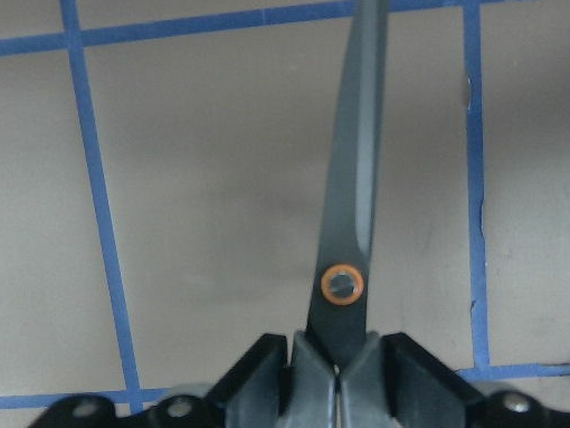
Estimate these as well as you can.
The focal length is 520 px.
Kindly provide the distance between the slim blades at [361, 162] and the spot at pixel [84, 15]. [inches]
10.0 in.
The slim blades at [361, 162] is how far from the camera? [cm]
13.8 cm.
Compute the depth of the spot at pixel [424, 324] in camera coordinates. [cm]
33.6 cm.
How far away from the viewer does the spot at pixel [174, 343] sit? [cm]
35.1 cm.
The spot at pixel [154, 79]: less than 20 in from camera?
Yes.
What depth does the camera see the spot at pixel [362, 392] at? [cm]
12.9 cm.
